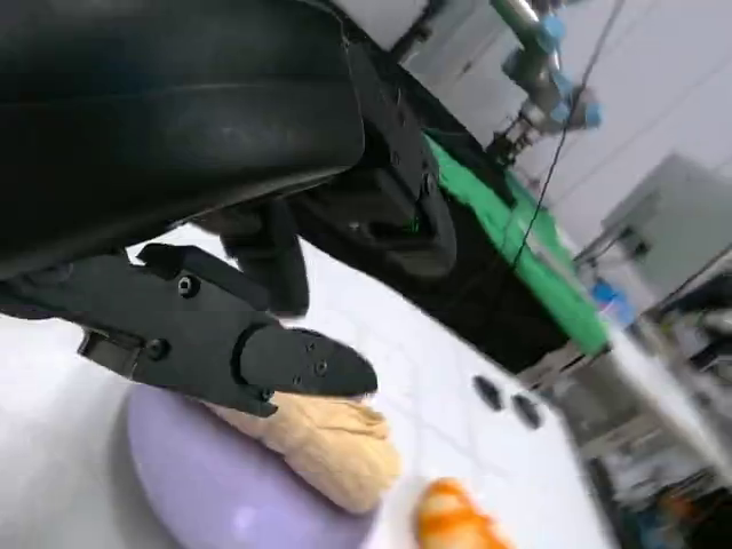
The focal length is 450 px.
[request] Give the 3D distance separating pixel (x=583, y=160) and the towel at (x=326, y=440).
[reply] 176.5 centimeters
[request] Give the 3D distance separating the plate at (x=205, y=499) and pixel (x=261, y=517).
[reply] 3.9 centimeters
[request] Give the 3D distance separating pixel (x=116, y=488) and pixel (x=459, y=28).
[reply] 180.7 centimeters
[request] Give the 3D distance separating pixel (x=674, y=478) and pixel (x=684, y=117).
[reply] 140.2 centimeters
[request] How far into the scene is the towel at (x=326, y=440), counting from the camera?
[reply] 30.1 centimeters
